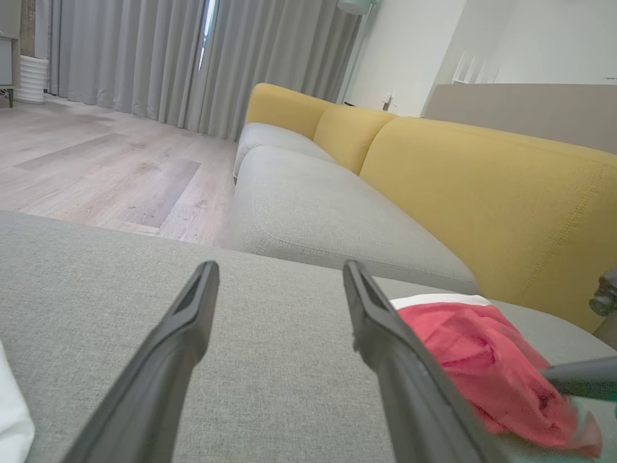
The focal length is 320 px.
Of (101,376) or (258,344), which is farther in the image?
(258,344)

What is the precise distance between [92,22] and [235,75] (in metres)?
1.433

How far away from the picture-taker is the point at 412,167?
48.67 inches

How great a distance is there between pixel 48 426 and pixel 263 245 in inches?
18.28

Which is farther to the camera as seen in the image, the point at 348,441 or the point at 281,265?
the point at 281,265

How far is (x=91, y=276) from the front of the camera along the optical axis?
26.8 cm

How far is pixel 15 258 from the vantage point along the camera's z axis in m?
0.261

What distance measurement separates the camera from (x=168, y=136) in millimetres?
2717

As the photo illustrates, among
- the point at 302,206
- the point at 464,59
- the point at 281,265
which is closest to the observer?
the point at 281,265

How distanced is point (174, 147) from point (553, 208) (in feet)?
7.921

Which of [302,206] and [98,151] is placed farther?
[98,151]

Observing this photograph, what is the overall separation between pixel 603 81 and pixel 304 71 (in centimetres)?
270.3

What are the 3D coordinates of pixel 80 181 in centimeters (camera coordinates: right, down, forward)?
(-103.4, -22.9, 132.6)

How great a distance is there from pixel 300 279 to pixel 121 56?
12.051ft

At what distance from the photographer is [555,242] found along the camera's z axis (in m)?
0.684

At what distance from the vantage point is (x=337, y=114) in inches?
89.37

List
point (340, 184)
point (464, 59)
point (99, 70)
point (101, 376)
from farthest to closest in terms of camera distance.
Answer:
point (99, 70) → point (464, 59) → point (340, 184) → point (101, 376)

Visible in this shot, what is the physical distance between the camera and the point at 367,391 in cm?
24.6

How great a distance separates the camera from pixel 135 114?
3.203m

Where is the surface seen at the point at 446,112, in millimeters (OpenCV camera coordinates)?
(689, -596, 1658)

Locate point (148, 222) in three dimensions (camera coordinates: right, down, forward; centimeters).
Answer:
(-63.1, -3.8, 118.3)

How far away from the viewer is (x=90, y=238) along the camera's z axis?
0.337 meters

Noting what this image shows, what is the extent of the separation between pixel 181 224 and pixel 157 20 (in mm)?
2806
